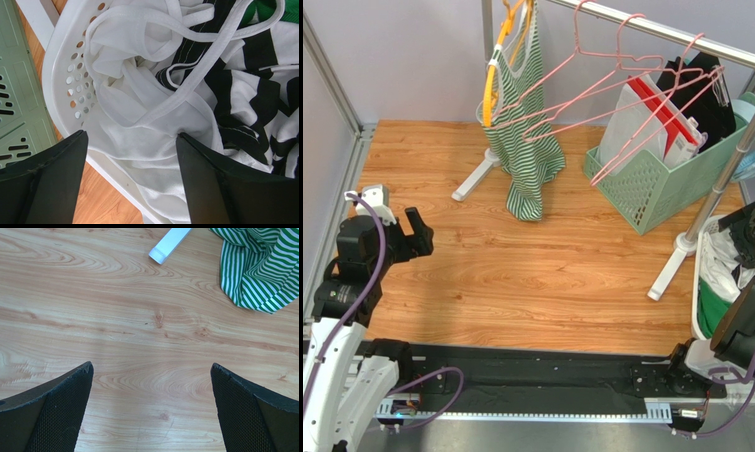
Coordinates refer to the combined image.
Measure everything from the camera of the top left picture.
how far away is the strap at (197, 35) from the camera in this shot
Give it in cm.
Depth: 13.8 centimeters.
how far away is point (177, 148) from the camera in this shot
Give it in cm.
Depth: 14.2 centimeters.
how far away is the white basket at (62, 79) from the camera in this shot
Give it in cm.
Depth: 16.8 centimeters.
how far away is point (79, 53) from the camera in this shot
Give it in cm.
Depth: 17.0 centimeters.
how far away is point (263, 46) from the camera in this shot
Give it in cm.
Depth: 14.7 centimeters.
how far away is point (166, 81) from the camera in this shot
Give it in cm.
Depth: 13.3 centimeters.
